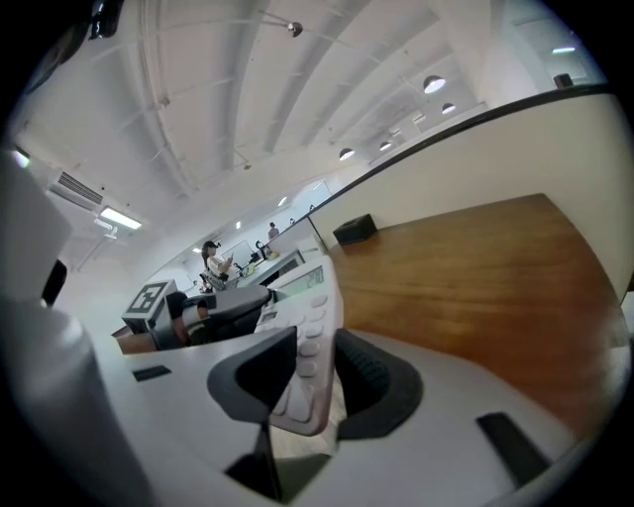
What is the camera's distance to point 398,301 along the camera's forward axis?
0.924 ft

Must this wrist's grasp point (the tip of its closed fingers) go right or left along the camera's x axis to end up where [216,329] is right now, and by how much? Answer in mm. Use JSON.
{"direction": "left", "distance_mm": 111}

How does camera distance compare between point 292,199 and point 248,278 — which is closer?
point 248,278

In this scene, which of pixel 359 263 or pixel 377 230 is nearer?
pixel 359 263

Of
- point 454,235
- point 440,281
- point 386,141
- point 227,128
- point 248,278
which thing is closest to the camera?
point 440,281

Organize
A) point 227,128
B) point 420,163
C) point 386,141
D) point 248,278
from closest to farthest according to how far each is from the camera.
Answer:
point 420,163 < point 248,278 < point 227,128 < point 386,141

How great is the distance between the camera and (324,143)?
16.497ft

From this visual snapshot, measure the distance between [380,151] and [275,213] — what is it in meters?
5.028

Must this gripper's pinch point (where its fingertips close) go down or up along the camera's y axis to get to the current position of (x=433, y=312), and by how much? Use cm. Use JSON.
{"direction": "down", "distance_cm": 4.7}

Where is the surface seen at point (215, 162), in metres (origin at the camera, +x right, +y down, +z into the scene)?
(-2.732, -2.406, 3.134)

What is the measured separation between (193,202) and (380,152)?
7026 mm

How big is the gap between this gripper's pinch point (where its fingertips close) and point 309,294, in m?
0.032

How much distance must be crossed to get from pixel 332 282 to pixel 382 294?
0.250 metres

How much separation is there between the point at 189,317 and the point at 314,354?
14.3 centimetres

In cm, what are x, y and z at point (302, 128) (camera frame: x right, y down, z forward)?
(-50.2, -389.2, 382.4)

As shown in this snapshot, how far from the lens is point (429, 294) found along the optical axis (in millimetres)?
245

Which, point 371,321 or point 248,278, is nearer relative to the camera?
point 371,321

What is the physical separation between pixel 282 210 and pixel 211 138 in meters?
3.561

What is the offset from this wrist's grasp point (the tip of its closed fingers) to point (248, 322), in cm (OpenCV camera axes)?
(-8.1, 3.3, 6.1)

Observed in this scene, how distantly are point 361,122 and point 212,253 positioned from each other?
6.151 metres

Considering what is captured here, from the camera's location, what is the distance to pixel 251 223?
17.128ft

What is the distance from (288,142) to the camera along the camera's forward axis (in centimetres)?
418.7

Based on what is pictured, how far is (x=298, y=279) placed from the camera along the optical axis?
15.5cm

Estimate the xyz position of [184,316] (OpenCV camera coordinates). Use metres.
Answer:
(-0.150, 0.070, 0.127)

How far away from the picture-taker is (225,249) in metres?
4.964

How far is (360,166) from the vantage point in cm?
578.1

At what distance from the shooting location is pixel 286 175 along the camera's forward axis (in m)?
4.676
